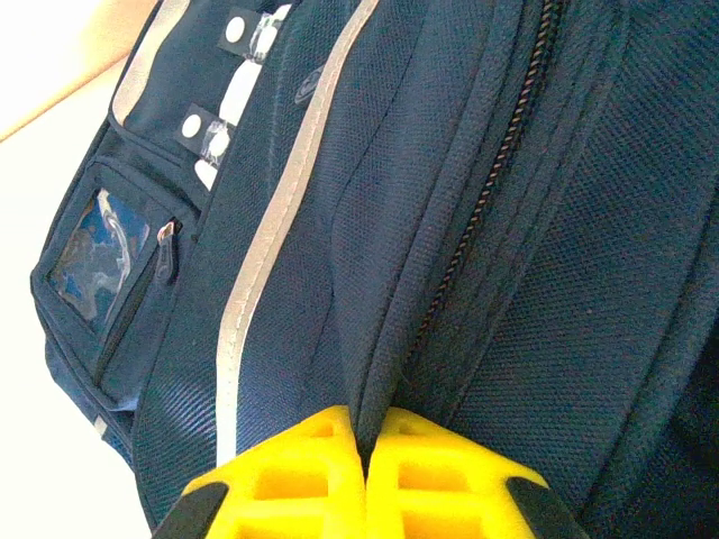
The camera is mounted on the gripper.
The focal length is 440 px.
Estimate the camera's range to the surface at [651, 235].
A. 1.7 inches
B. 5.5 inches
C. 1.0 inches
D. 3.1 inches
D
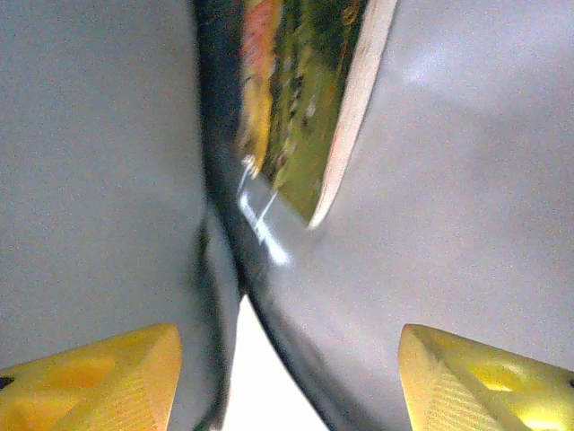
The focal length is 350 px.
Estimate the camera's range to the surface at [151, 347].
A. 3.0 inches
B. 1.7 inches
A
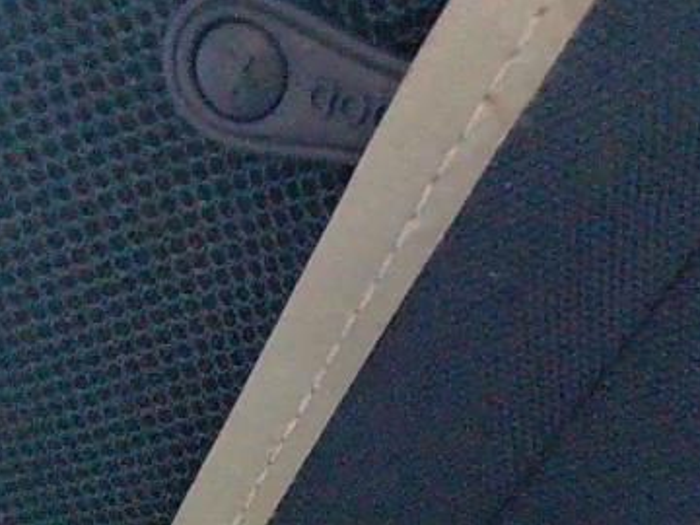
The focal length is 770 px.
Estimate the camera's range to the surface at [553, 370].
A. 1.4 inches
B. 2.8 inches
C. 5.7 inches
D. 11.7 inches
B
